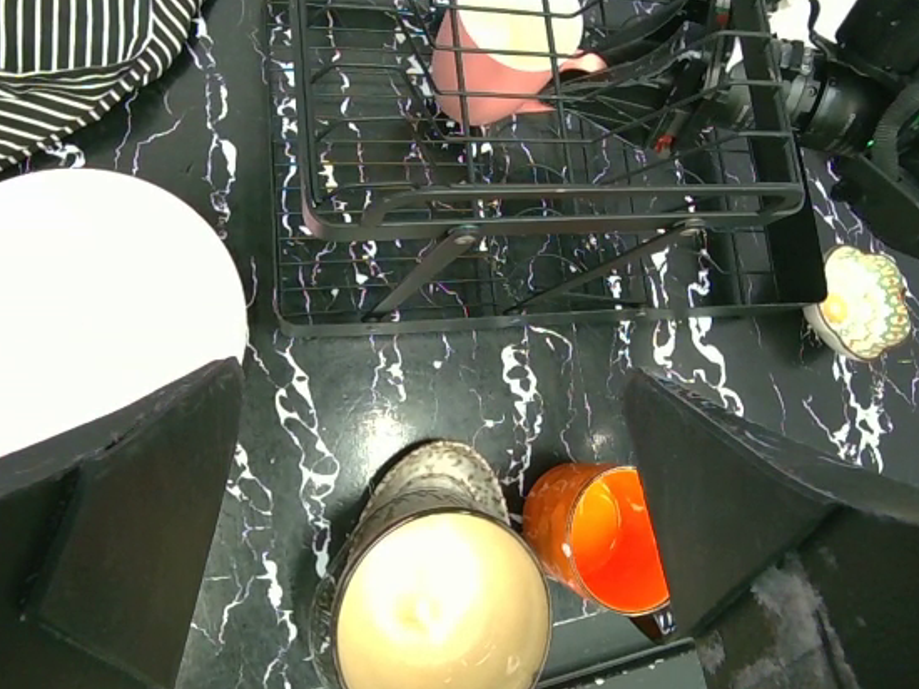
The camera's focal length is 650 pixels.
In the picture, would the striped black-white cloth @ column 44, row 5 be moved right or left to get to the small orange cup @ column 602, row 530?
right
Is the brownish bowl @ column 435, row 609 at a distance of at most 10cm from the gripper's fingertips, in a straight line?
no
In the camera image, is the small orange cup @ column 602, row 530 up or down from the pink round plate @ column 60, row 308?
down
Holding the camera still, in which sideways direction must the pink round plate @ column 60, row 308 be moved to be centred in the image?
right
